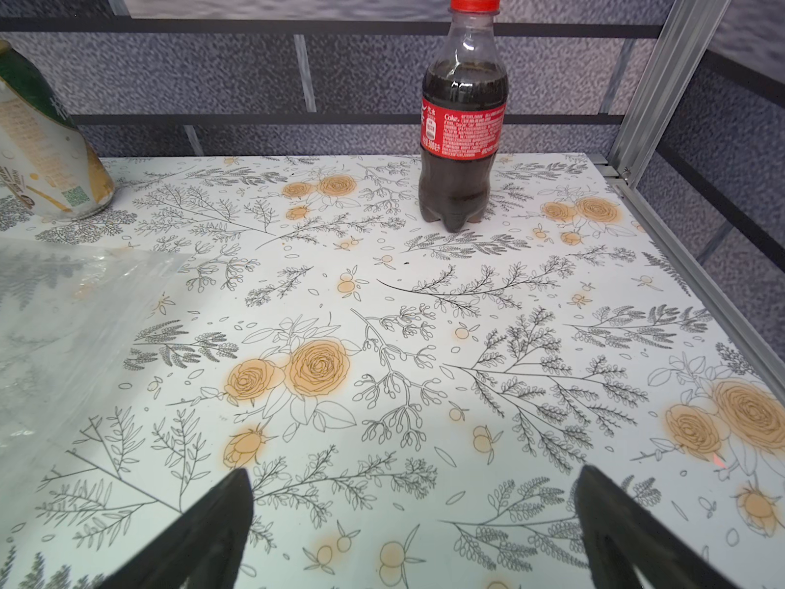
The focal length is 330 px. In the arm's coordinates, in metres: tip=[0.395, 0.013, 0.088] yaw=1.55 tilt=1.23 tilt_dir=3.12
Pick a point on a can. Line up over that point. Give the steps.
Can: pixel (25, 138)
Where the gripper would land: (410, 542)
Offset right in the picture ≈ -0.295 m
Offset up in the picture ≈ 0.222 m
Picture right, in the arm's axes = (cos(yaw), sin(yaw)) = (cos(1.55), sin(1.55)) = (0.021, 1.000)
Picture up, in the arm's axes = (-sin(yaw), cos(yaw)) = (-1.000, 0.021)
Move = offset right · picture right + offset up · picture up = -0.295 · (0.021, 1.000) + 0.222 · (-1.000, 0.021) = (-0.228, -0.290) m
New position = tip + move = (0.395, 0.013) + (-0.228, -0.290) = (0.167, -0.277) m
Length of the move = √((-0.228)² + (-0.290)²) = 0.369 m
Lined up to begin with (within 0.02 m)? 0.369 ≥ 0.02, so no
